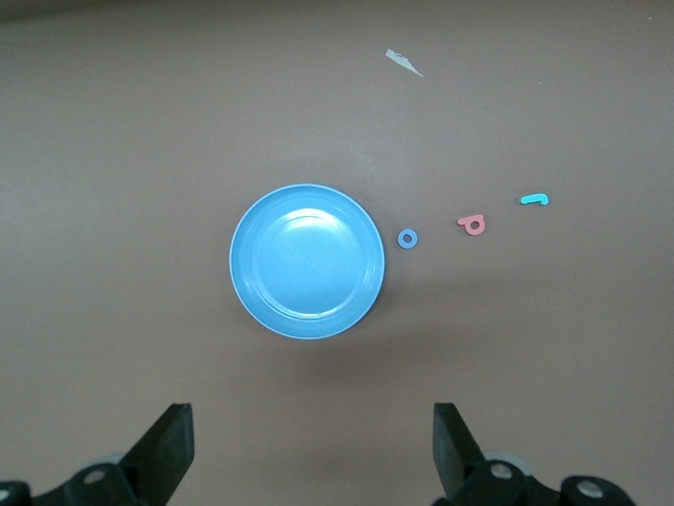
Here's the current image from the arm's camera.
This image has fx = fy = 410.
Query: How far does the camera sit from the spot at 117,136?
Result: Seen from the camera, the spot at 117,136 lies at a depth of 539 mm.
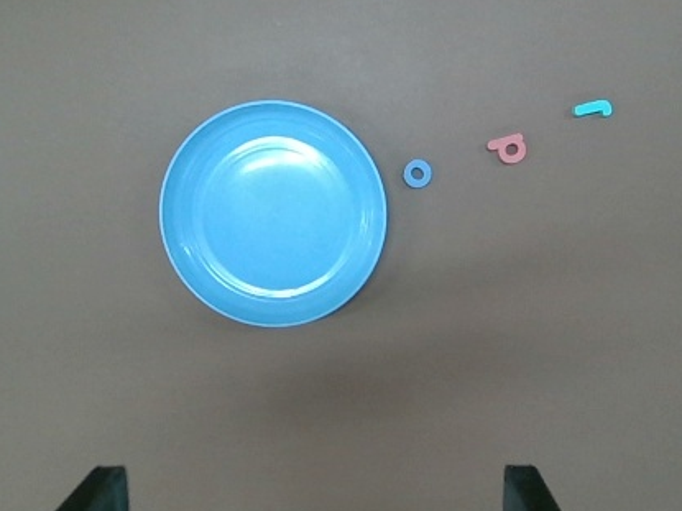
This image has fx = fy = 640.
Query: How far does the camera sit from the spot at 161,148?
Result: Seen from the camera, the spot at 161,148 lies at a depth of 572 mm.
